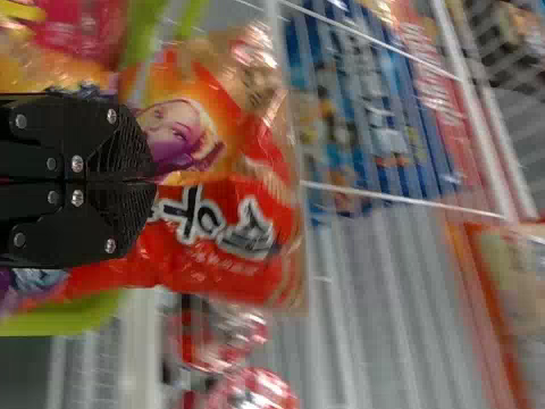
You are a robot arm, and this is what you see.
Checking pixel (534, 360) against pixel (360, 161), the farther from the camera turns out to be pixel (360, 161).
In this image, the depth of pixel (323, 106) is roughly 48.3 cm.
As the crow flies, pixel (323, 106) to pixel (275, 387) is 36.3 cm.
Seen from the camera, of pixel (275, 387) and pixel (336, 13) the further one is pixel (275, 387).
